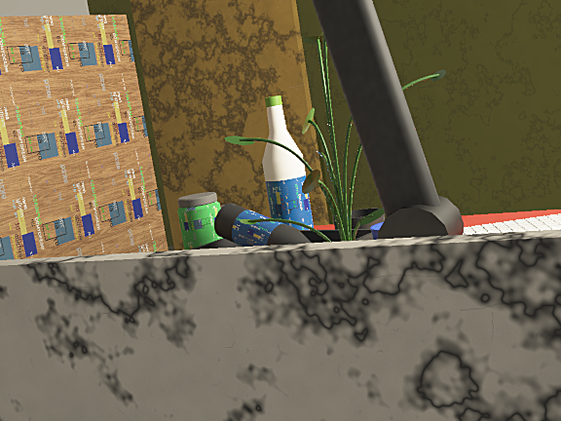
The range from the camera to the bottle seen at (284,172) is 1.57 m.
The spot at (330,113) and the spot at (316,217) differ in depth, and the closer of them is the spot at (330,113).
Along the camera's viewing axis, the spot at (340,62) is 0.87 m out.
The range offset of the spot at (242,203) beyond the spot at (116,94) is 0.65 m.
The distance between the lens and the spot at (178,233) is 2.81 m.
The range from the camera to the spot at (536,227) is 1.48 m.
